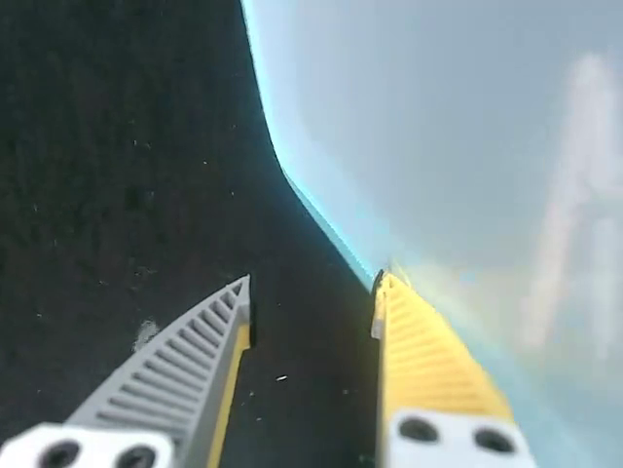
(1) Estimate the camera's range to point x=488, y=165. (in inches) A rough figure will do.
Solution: 6
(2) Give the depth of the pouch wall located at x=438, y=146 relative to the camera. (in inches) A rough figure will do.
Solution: 6
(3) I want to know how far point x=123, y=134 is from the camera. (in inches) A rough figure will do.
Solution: 8
